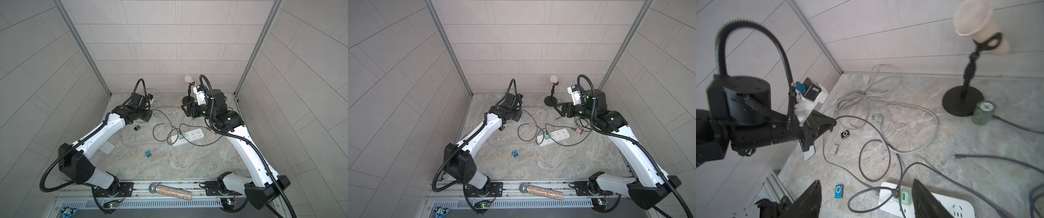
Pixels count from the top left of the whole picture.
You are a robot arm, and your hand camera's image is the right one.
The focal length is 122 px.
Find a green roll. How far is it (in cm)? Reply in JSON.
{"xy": [983, 113], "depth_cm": 33.4}
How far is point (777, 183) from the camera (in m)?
0.639
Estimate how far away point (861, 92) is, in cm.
66.7
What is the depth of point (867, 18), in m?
0.490
